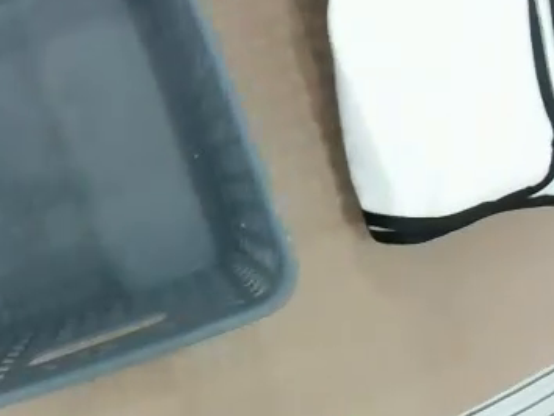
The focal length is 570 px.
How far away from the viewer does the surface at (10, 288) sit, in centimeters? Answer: Roughly 35.3 centimeters
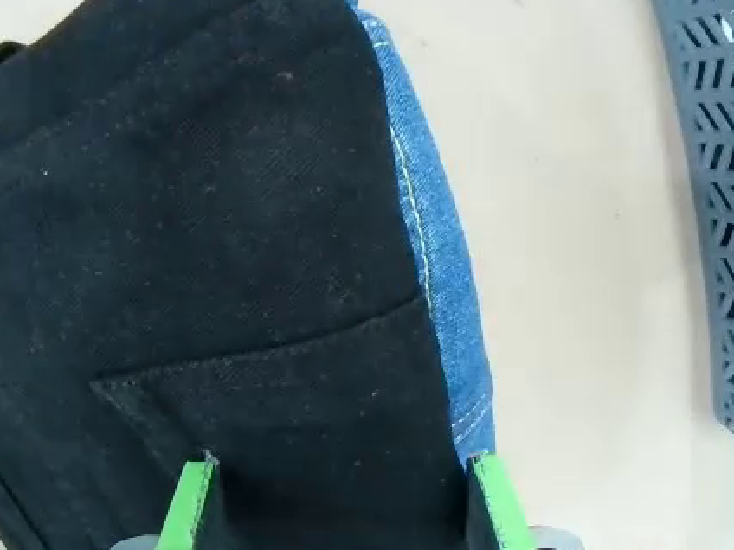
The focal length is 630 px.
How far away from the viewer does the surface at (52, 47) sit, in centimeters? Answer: Roughly 11.8 centimeters
